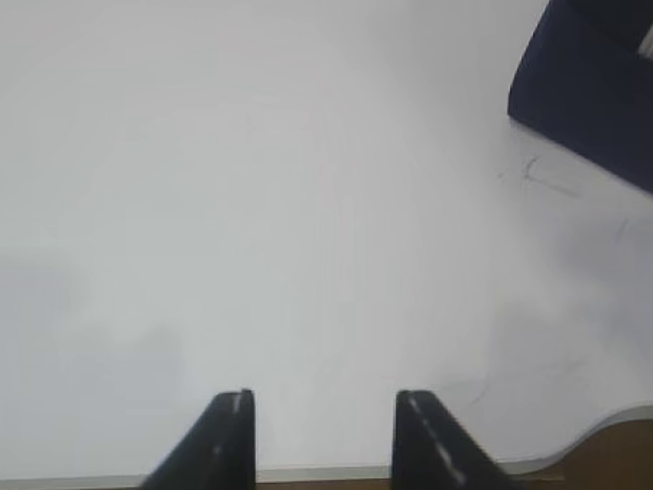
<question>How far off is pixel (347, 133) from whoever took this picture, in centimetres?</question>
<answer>Approximately 46.1 cm</answer>
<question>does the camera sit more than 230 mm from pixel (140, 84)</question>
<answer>Yes</answer>
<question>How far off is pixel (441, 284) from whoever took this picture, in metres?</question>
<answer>Approximately 0.389 m</answer>
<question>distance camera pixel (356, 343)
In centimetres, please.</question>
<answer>Approximately 36.9 cm</answer>
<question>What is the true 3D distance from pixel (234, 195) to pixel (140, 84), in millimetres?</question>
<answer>Approximately 128 mm</answer>
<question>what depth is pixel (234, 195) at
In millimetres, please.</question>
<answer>Approximately 433 mm</answer>
